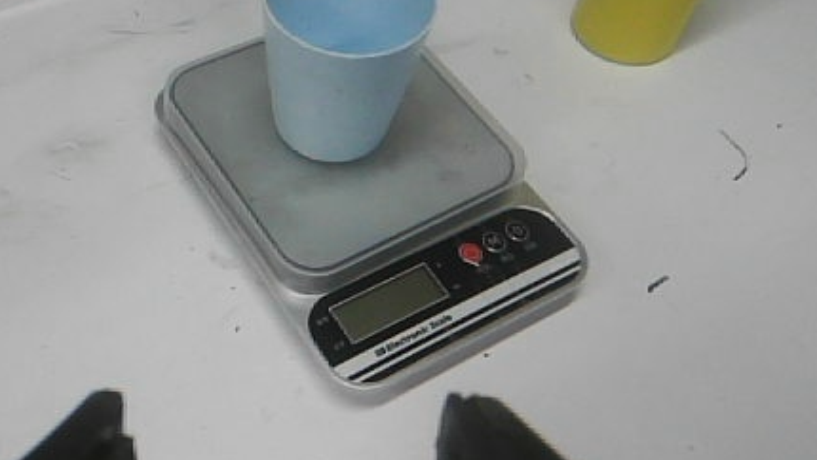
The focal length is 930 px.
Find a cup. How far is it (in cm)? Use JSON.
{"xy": [350, 2], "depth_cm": 43.5}
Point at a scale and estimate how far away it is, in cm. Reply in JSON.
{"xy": [405, 257], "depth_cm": 43.7}
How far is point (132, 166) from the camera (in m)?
0.486
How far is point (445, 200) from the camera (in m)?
0.443
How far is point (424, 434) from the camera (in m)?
0.411
